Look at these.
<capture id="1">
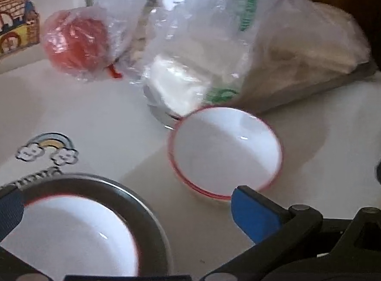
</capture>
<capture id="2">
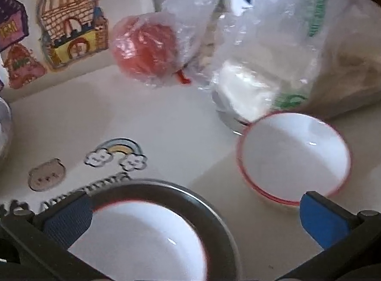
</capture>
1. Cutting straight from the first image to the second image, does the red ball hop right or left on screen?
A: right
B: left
A
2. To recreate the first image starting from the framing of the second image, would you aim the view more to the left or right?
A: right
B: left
A
